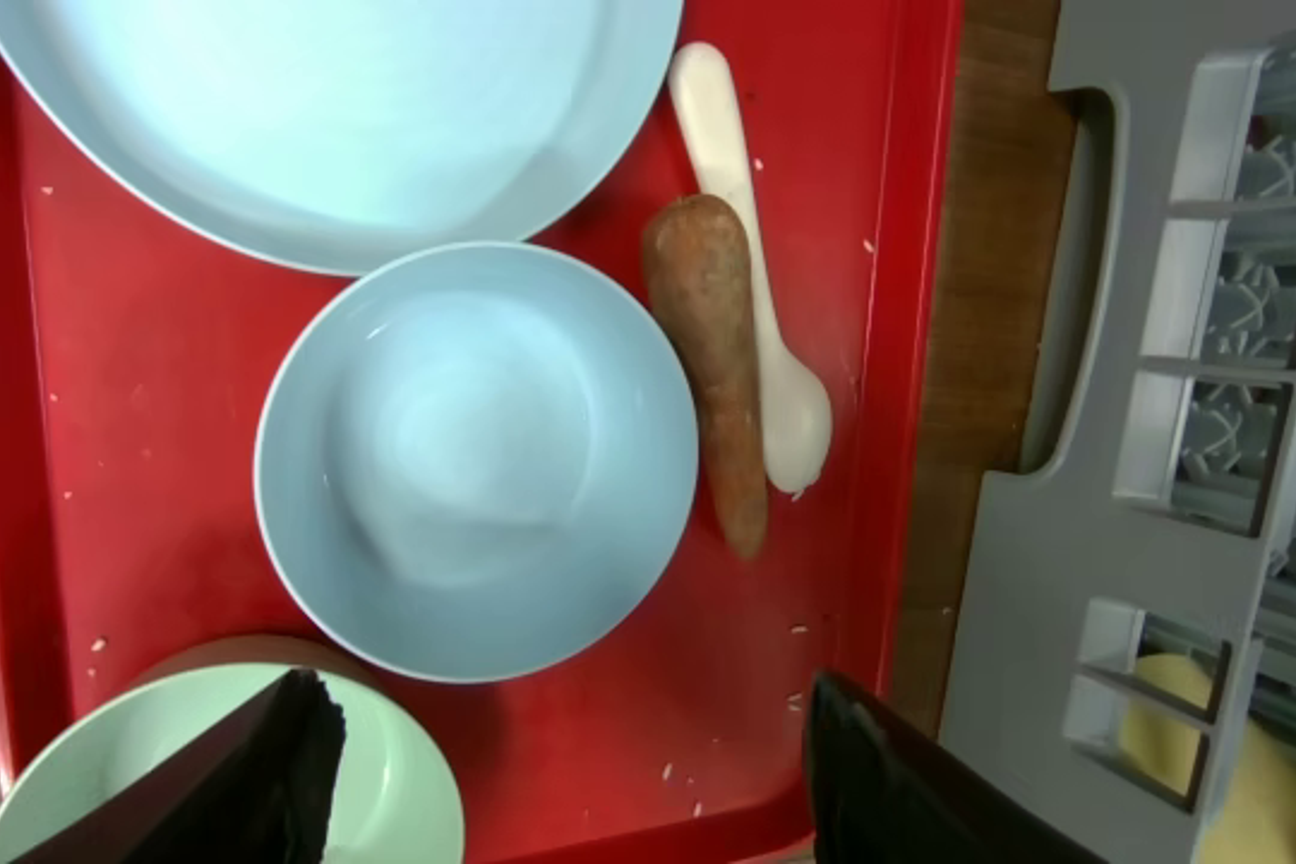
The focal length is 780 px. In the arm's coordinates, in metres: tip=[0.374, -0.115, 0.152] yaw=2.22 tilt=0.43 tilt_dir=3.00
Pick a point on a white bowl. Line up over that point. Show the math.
White bowl: pixel (476, 457)
Where the gripper would land: (412, 466)
Offset right in the picture ~ 0.020 m
Offset up in the picture ~ 0.002 m
Picture right, in the arm's axes = (cos(yaw), sin(yaw)) = (cos(2.22), sin(2.22)) = (-0.605, 0.797)
Picture up, in the arm's axes = (-sin(yaw), cos(yaw)) = (-0.797, -0.605)
Move = offset right * picture right + offset up * picture up = 0.020 * (-0.605, 0.797) + 0.002 * (-0.797, -0.605) = (-0.014, 0.015) m
New position = tip + move = (0.374, -0.115) + (-0.014, 0.015) = (0.360, -0.100) m
Distance to move = sqrt((-0.014)**2 + 0.015**2) = 0.021 m
Lined up before moving (within 0.02 m)? 0.021 >= 0.02, so no
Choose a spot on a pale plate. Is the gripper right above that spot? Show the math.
Pale plate: pixel (320, 121)
Where the gripper would land: (412, 466)
Offset right in the picture ~ -0.024 m
Offset up in the picture ~ 0.101 m
Picture right, in the arm's axes = (cos(yaw), sin(yaw)) = (cos(2.22), sin(2.22)) = (-0.605, 0.797)
Picture up, in the arm's axes = (-sin(yaw), cos(yaw)) = (-0.797, -0.605)
Move = offset right * picture right + offset up * picture up = -0.024 * (-0.605, 0.797) + 0.101 * (-0.797, -0.605) = (-0.066, -0.080) m
New position = tip + move = (0.374, -0.115) + (-0.066, -0.080) = (0.308, -0.195) m
Distance to move = sqrt((-0.066)**2 + (-0.080)**2) = 0.104 m
Lined up (within 0.02 m)? 0.104 >= 0.02, so no
